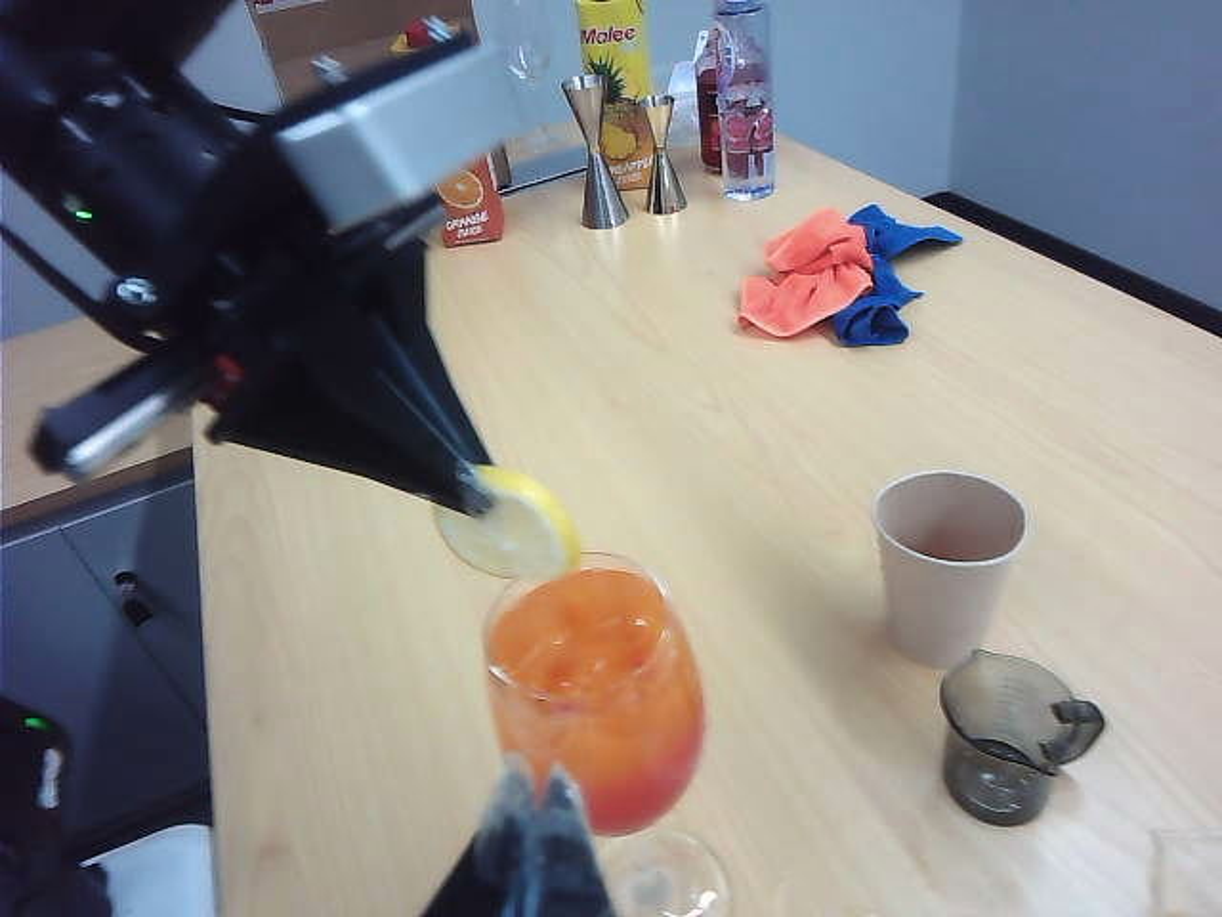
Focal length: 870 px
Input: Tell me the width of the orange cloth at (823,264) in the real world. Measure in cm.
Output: 13.0
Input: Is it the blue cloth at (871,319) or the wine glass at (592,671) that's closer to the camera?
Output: wine glass
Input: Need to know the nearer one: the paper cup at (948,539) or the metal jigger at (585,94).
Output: paper cup
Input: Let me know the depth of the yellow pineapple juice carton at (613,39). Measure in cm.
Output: 99.8
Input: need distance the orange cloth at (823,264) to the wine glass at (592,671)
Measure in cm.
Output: 60.2
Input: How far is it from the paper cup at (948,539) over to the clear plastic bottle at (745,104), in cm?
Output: 68.1
